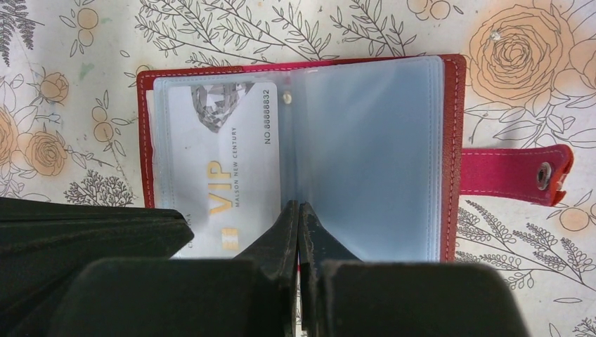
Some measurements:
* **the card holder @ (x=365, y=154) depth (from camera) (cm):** 13.5
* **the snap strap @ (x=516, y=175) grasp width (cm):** 2.2
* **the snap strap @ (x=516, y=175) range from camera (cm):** 13.1
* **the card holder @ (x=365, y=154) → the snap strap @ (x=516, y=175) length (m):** 0.066
